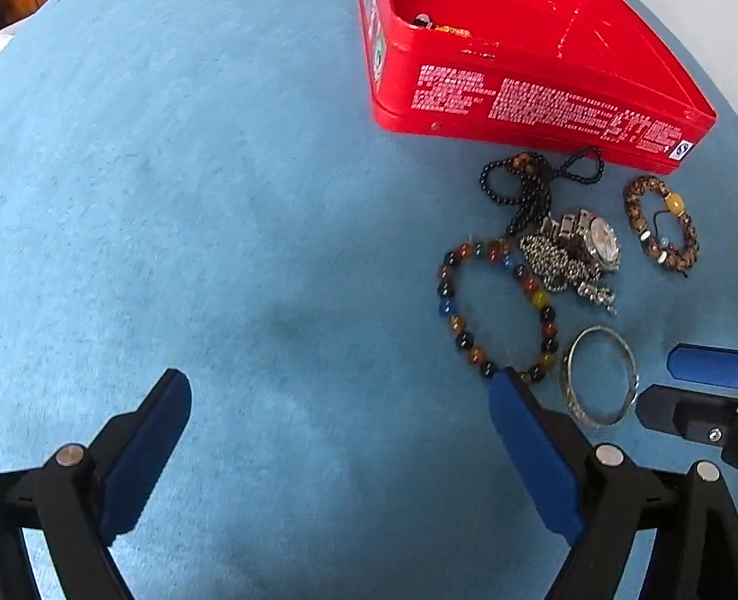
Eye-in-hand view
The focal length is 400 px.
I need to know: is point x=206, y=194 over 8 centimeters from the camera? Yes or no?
yes
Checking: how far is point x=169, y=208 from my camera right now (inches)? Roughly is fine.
about 7 inches
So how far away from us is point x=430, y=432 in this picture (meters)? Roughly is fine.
about 0.15 meters
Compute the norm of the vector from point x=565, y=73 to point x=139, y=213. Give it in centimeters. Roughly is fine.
about 23 centimeters
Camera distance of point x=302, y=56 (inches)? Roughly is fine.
about 9 inches
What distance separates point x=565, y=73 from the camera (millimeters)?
about 165 millimeters
